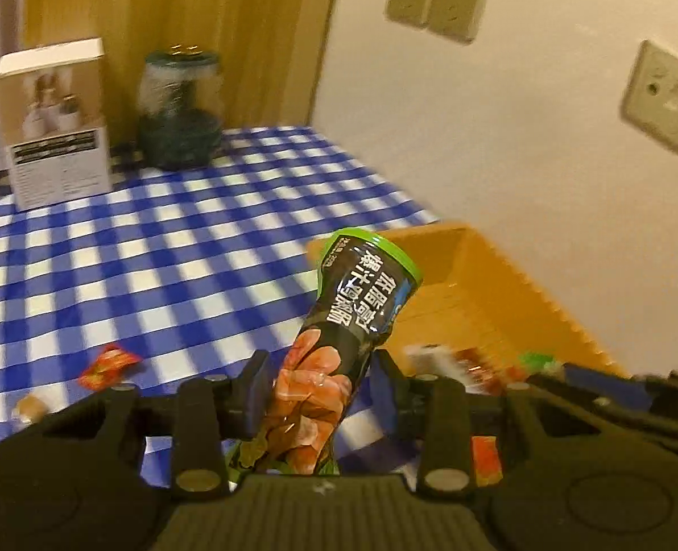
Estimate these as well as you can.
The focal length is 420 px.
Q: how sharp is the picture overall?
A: a bit soft and grainy
Q: For the log: distance between the point at [533, 404] and the checked desk at [78, 266]?
A: Somewhere around 42.3 cm.
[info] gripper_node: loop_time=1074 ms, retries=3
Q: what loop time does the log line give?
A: the loop time in the log is 1074 ms.
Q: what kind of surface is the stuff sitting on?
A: it's a table with a checked cloth over it.
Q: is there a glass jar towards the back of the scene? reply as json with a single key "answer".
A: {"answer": "yes"}
Q: The point at [148, 197] from the dark green-trimmed snack packet at [334, 328], distance?
A: Estimated: 43.0 cm.
